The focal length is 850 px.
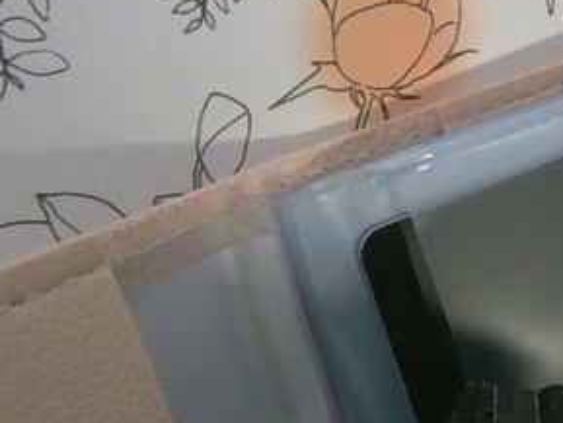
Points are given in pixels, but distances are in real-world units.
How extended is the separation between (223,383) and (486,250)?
32 millimetres

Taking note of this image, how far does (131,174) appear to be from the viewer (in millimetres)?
94

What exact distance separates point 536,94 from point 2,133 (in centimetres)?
6.0

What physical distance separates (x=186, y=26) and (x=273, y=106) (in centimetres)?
1.3

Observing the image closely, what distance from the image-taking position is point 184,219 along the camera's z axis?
0.095 m

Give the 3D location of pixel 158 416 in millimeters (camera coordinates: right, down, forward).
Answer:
(-12, 20, 93)

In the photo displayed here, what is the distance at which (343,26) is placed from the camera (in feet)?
0.323

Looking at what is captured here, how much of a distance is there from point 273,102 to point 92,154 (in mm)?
19

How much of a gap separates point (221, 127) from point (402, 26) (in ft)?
0.080

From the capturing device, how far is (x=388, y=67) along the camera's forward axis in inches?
3.93

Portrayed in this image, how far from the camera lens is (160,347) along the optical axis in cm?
9.5

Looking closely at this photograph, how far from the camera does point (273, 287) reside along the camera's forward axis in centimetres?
9.7

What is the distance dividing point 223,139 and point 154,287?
0.017m

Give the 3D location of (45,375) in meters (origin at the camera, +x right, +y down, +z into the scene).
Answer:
(-0.021, 0.015, 0.090)

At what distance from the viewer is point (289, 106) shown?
0.320ft

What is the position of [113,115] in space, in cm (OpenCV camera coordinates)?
(-1.7, -1.0, 9.4)

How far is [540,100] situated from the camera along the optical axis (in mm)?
100

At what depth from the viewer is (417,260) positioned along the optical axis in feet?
0.316
